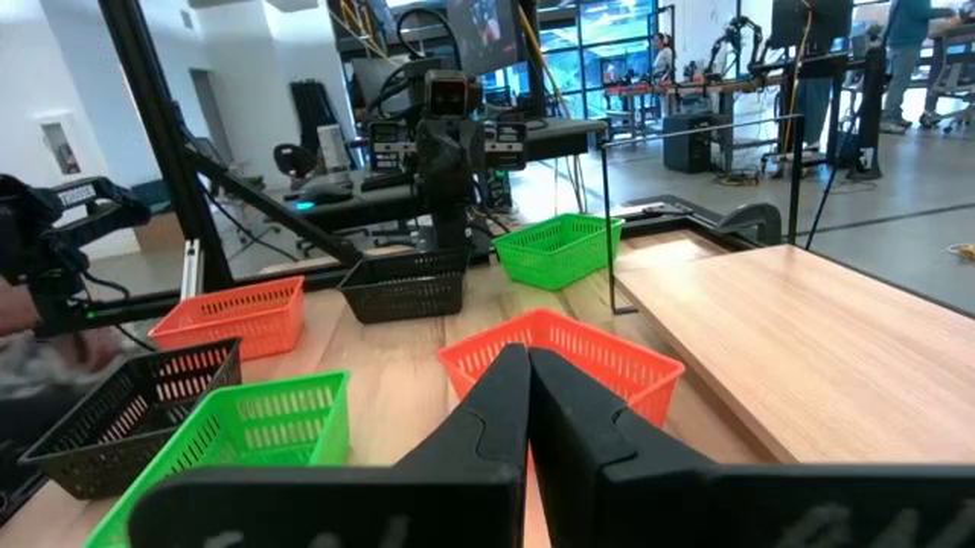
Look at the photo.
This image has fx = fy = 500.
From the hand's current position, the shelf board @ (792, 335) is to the right.
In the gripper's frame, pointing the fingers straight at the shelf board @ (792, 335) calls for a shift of 0.220 metres to the right and 0.114 metres down.
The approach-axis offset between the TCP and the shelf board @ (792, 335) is 0.235 metres.
